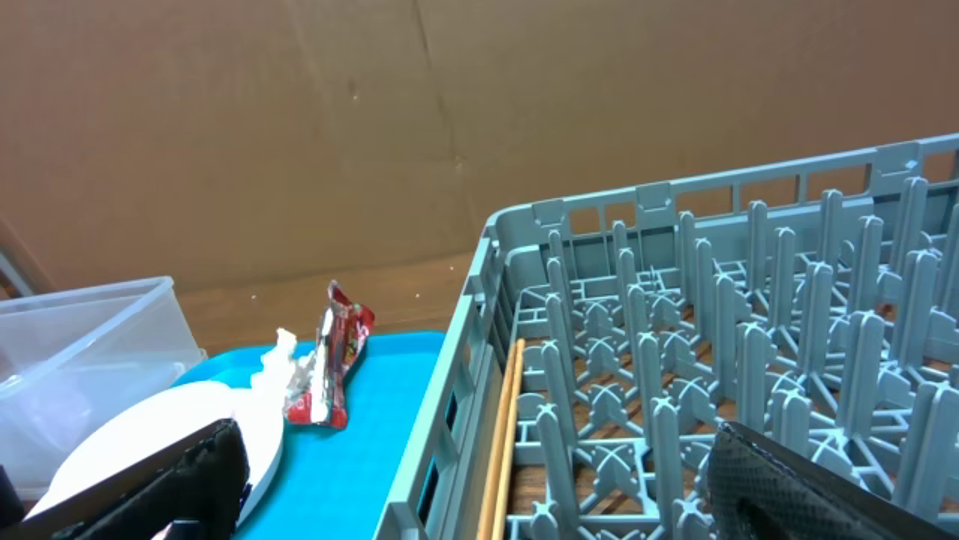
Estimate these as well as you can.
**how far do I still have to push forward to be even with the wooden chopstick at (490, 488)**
122 mm.

